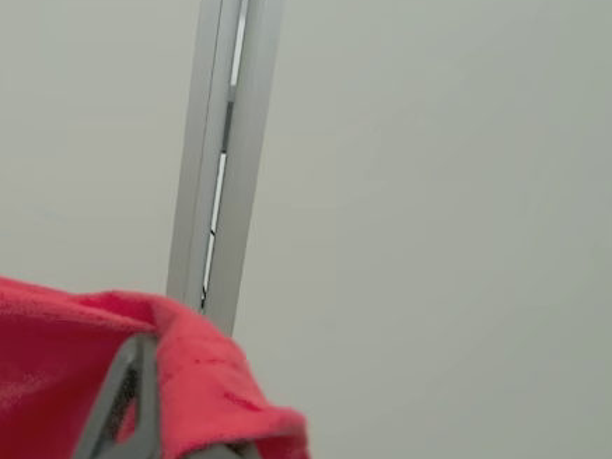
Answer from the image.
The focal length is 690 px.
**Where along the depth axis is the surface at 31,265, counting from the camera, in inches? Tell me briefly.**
The depth is 26.3 inches.

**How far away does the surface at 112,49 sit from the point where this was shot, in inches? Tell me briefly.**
It's about 25.8 inches away.

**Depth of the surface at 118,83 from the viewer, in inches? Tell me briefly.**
I'd say 25.9 inches.

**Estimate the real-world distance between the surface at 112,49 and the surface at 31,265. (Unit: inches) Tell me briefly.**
Straight line: 9.0 inches.

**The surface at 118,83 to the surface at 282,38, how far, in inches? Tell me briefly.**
Around 6.2 inches, point to point.

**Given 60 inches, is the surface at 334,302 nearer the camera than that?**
Yes

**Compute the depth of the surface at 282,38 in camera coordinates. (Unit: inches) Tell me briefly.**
25.9 inches.

